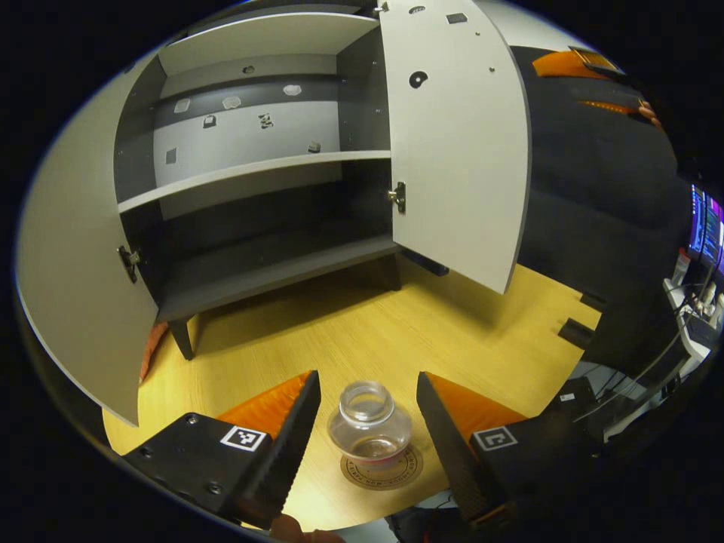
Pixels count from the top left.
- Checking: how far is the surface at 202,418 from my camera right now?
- About 6.4 centimetres
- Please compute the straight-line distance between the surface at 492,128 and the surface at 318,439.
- About 45.4 centimetres
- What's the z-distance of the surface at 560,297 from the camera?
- About 41.5 centimetres
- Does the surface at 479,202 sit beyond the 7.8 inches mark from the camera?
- Yep
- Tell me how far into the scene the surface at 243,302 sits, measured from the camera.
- About 46.5 centimetres
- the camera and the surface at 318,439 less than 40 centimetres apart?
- Yep
